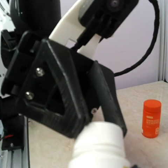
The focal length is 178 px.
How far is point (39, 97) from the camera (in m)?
0.14
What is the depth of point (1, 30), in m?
0.29
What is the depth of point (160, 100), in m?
0.74
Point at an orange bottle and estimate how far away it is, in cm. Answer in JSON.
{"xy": [151, 118], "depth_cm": 48.7}
